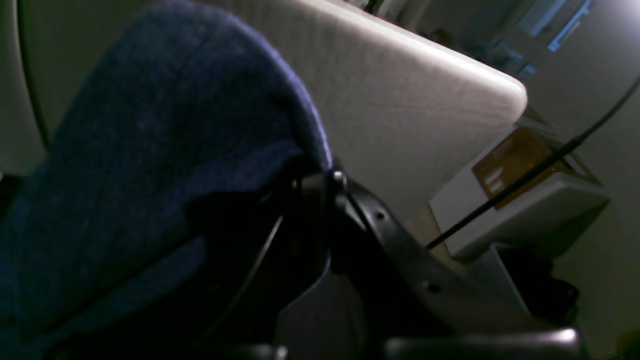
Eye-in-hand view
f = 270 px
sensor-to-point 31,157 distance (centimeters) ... 45
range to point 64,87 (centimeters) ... 38
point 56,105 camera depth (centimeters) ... 40
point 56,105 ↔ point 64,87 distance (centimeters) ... 4
